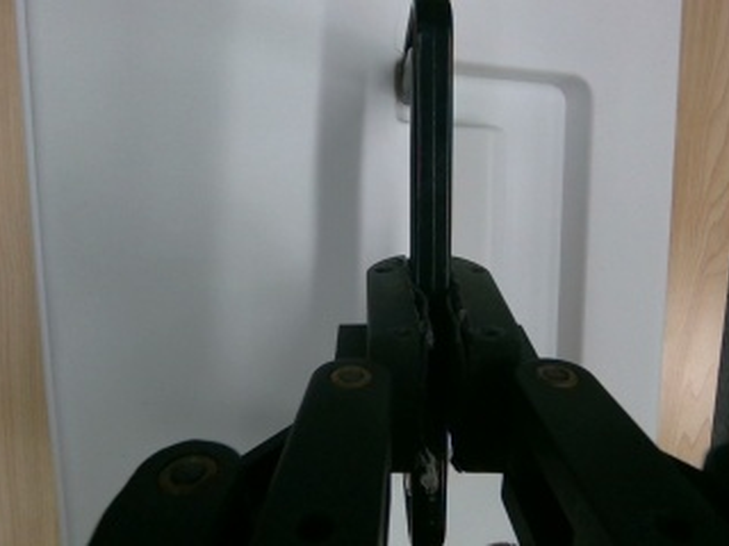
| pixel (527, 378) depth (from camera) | 7.1 cm. |
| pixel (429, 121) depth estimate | 8.9 cm. |
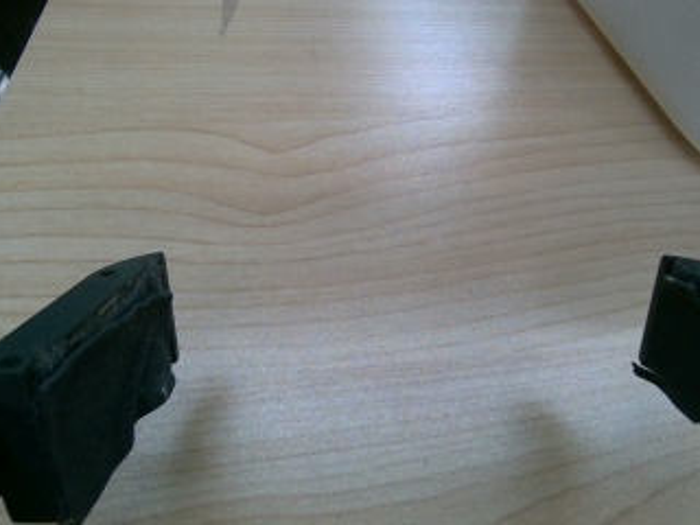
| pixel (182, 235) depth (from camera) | 13.1 cm. |
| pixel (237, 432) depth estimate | 10.3 cm. |
